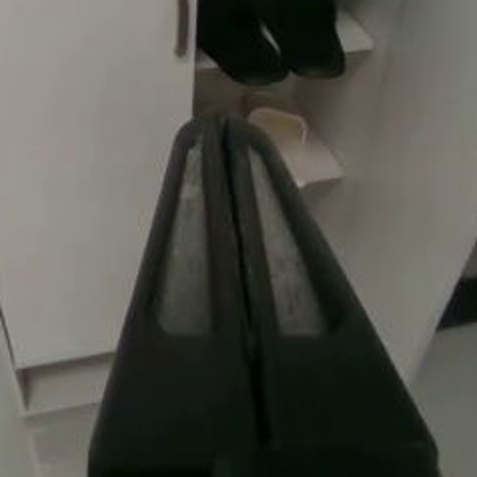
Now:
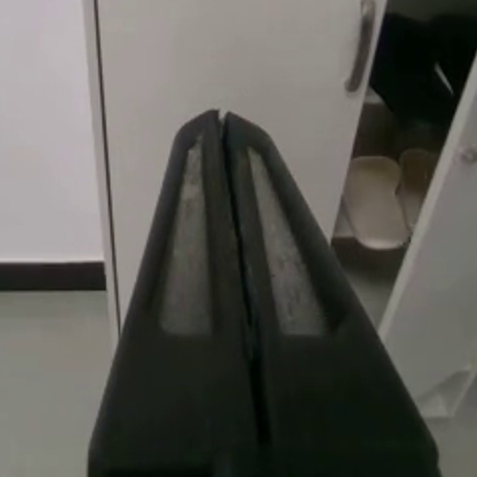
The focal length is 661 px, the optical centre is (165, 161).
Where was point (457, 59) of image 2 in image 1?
[279, 20]
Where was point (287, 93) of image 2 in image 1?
[122, 65]
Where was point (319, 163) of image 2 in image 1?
[165, 130]
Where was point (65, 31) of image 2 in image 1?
out of view
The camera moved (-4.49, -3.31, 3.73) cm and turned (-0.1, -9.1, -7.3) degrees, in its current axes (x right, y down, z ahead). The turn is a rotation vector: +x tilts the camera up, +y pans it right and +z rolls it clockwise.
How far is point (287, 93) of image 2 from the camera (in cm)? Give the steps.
Match in image 1: (122, 65)
Lens distortion: small
With the camera's turn undone = (122, 65) rotated by (0.1, 9.1, 7.3) degrees = (240, 65)
Disparity in x = 240 − 287 = -47 px
Pixels from centre = 240 − 165 = 75 px
Depth = (focal length × move right − pixels from centre × move ahead) ÷ disparity = (661 × (-4.49) − 75 × 3.73) ÷ (-47) = (-2967.89 − 279.75) ÷ (-47) = -3247.64 ÷ (-47) = 69.1 cm
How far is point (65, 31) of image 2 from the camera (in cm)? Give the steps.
Match in image 1: out of view, so can't triangulate
Depth ≈ 97.4 cm
